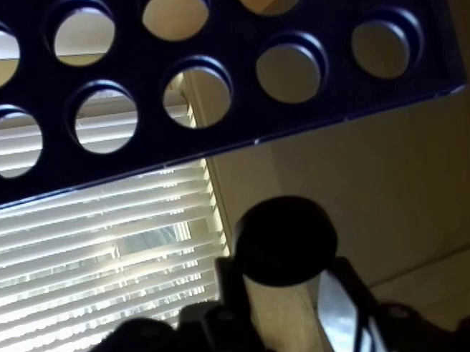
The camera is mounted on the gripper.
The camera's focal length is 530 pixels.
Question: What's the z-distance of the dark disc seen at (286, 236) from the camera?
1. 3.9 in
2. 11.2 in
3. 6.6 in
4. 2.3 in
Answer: 3. 6.6 in

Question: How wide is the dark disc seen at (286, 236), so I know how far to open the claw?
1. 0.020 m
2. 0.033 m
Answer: 2. 0.033 m

